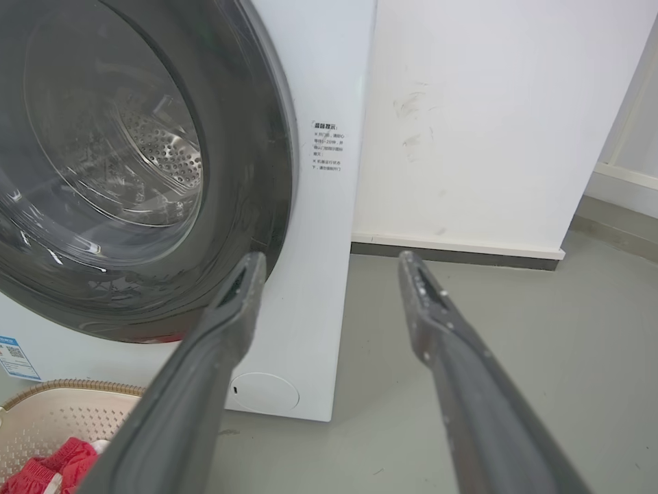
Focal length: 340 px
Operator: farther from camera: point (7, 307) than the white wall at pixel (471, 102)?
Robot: No.
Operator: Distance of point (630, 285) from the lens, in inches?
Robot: It's 40.1 in away.
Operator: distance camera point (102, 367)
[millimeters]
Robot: 564 mm, roughly.
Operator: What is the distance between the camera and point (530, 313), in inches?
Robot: Approximately 35.1 in.
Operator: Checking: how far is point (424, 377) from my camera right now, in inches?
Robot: Its depth is about 27.9 in.
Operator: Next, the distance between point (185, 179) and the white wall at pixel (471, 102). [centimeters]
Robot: It comes to 71.6 cm.
